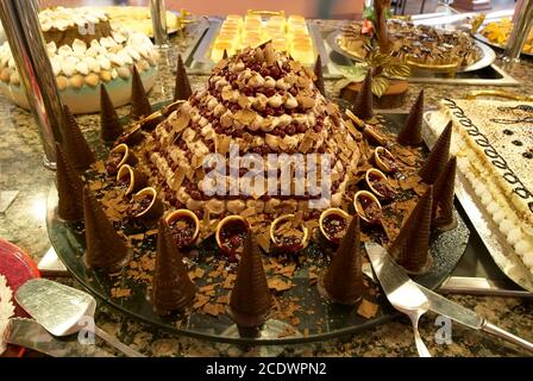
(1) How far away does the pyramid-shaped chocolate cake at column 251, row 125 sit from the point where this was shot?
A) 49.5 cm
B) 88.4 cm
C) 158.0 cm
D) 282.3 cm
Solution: B) 88.4 cm
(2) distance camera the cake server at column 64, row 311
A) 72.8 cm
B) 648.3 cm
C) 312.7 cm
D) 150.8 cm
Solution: A) 72.8 cm
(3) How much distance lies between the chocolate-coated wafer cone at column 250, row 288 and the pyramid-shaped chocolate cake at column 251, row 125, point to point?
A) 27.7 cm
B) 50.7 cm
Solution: A) 27.7 cm
